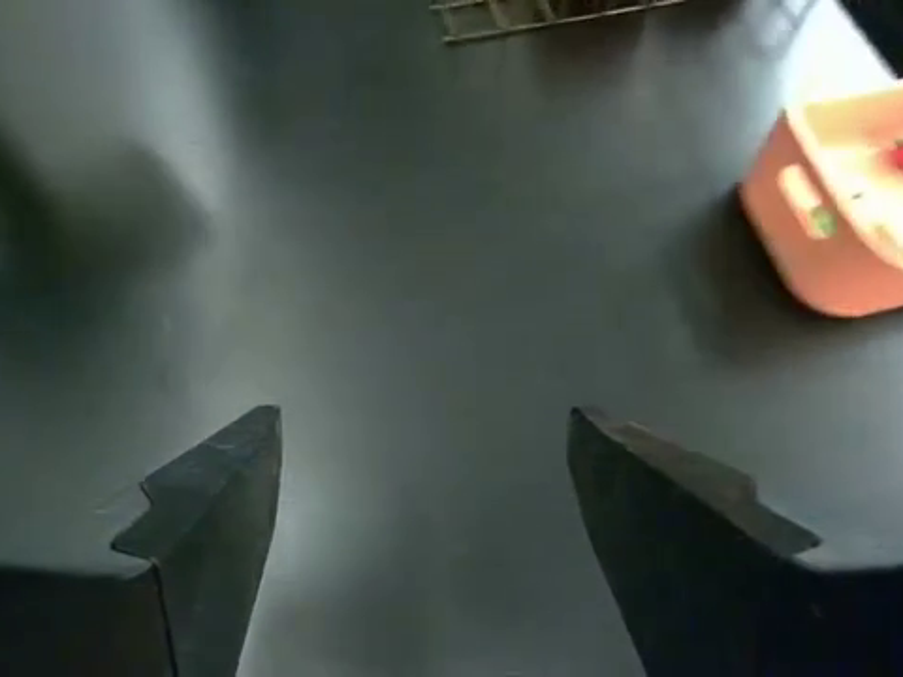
the orange basket @ x=894, y=188 approach-axis distance ahead of gripper: 0.206 metres.
finger alignment to the orange basket @ x=894, y=188: Right by 0.240 metres / up by 0.018 metres.
